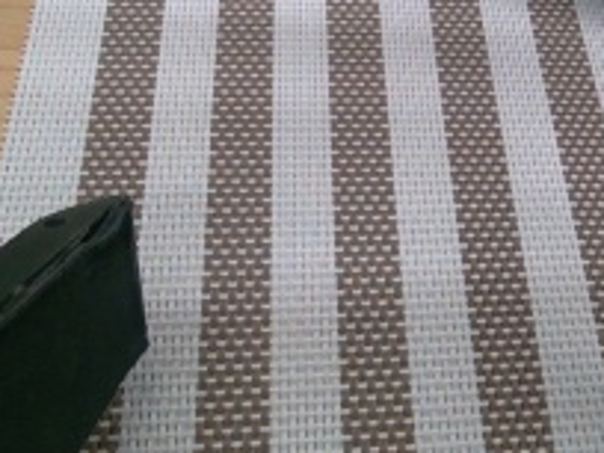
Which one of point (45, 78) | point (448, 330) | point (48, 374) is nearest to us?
point (48, 374)

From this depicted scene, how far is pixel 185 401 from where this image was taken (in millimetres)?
106

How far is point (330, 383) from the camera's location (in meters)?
0.106

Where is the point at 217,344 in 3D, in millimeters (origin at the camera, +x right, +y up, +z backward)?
(-13, -19, -109)

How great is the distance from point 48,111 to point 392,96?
0.065 m

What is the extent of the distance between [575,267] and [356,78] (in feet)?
0.185

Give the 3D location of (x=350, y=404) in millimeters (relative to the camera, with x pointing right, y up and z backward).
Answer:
(8, -28, -105)

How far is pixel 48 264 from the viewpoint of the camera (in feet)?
0.237

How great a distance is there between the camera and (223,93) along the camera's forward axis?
0.419ft

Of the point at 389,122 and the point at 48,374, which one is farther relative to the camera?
the point at 389,122

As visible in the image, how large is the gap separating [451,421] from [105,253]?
60 mm

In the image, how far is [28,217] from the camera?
0.389ft

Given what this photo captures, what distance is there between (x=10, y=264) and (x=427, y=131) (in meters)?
0.079

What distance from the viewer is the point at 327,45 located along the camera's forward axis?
132 mm

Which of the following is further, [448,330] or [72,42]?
[72,42]

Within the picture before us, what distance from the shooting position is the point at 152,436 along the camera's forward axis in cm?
10.4

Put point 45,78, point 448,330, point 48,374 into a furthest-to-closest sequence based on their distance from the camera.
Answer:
point 45,78, point 448,330, point 48,374

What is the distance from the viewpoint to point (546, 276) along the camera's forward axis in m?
0.112

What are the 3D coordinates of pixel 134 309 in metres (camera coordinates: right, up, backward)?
(-0.021, -0.010, -0.085)

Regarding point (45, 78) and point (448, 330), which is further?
point (45, 78)

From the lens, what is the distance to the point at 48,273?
0.233 ft

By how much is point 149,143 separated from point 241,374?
4.6cm
